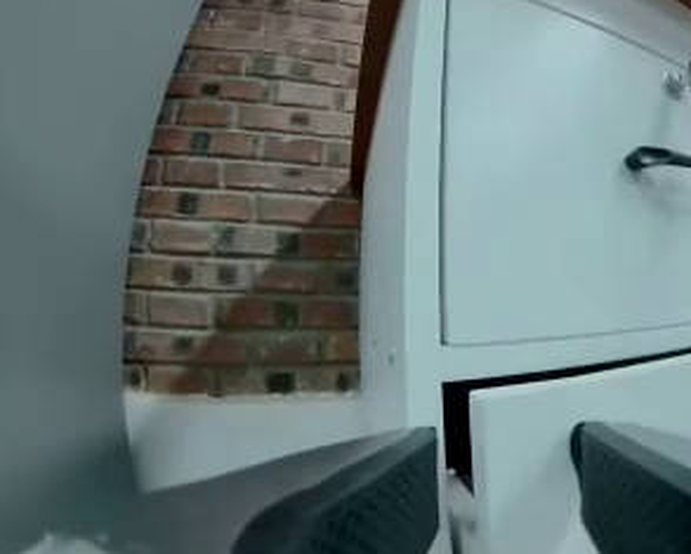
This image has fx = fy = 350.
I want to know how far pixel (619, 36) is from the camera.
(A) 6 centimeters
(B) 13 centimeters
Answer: (B)
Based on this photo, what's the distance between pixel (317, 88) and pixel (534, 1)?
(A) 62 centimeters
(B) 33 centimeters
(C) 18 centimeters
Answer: (A)
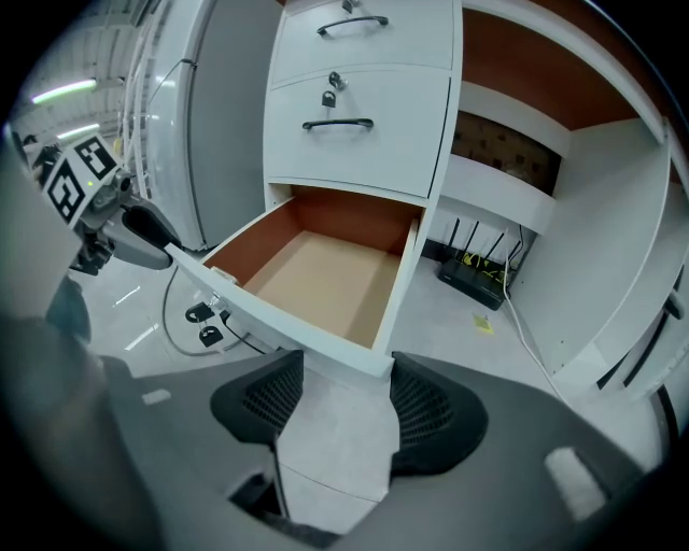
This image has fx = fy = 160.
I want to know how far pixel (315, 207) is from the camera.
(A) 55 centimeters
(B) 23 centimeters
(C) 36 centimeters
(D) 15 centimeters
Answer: (C)
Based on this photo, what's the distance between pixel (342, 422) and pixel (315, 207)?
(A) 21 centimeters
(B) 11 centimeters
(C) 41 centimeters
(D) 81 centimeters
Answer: (C)
